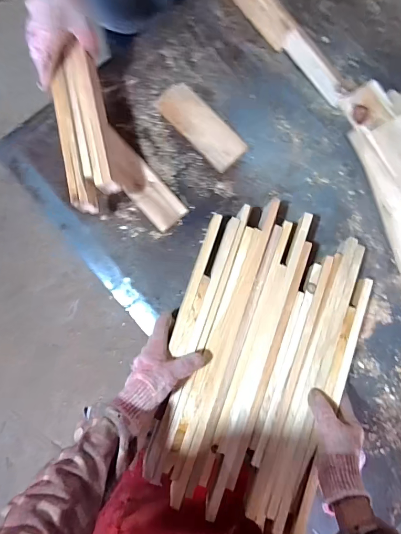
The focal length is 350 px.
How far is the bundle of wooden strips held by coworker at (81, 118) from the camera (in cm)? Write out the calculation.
Edges: (67, 52), (99, 213)
True size ≈ 26.9 cm
Size in the image = √((99 - 67)² + (213 - 52)²) = 164 px
Distance from the camera = focal length × true size / size in the image = 350 × 26.9 / 164 = 57.4 cm
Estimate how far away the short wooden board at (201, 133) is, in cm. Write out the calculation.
Edges: (164, 90), (236, 161)
True size ≈ 19.0 cm
Size in the image = √((236 - 164)² + (161 - 90)²) = 101 px
Distance from the camera = focal length × true size / size in the image = 350 × 19.0 / 101 = 65.8 cm
